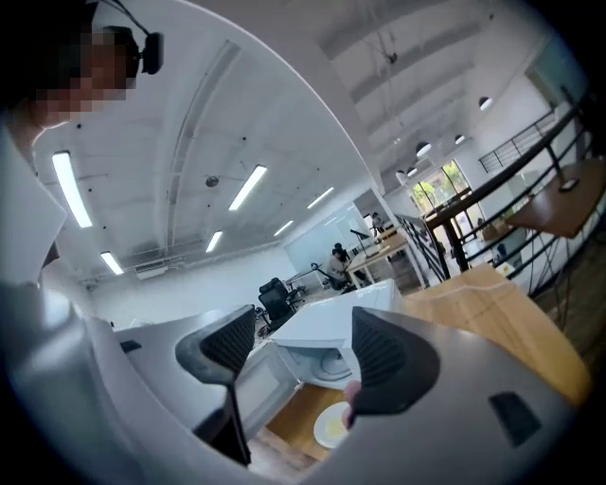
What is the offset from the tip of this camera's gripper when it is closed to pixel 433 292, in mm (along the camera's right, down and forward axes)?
(659, 207, 445)

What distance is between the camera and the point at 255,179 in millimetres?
2298

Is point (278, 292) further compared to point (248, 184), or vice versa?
point (278, 292)

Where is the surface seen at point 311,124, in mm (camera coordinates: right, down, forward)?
(156, -2548, 2622)

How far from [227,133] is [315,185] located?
392.1 centimetres

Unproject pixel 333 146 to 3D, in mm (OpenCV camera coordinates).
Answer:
(872, -2762, 3688)

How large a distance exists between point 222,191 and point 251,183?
1.402m

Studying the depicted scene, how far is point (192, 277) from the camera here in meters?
4.207

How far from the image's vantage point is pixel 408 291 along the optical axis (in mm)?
1877

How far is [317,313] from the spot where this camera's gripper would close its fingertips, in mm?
476

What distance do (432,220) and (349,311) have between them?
0.959 m

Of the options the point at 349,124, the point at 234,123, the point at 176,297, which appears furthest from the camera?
the point at 176,297

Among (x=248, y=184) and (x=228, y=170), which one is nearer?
(x=248, y=184)

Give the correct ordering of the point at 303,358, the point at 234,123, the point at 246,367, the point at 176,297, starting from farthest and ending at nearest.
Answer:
the point at 176,297, the point at 234,123, the point at 303,358, the point at 246,367

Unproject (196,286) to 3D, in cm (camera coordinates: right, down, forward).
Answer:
(-374.2, 159.5, 416.9)

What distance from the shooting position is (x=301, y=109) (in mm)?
2157

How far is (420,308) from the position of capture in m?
0.521

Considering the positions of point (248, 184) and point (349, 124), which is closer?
point (349, 124)

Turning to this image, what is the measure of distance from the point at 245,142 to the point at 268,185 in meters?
1.684

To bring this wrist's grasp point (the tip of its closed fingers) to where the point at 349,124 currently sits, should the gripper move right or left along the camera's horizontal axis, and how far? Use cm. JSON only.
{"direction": "right", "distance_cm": 46.8}

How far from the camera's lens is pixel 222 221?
4.317 m

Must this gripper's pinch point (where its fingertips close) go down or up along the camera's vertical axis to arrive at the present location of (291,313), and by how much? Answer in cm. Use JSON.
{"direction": "down", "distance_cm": 130.3}

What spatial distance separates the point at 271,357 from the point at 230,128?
9.685ft

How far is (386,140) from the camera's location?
12.752 ft

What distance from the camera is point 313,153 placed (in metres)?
3.650

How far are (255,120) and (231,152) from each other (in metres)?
0.752

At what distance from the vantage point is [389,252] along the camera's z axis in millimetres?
1831
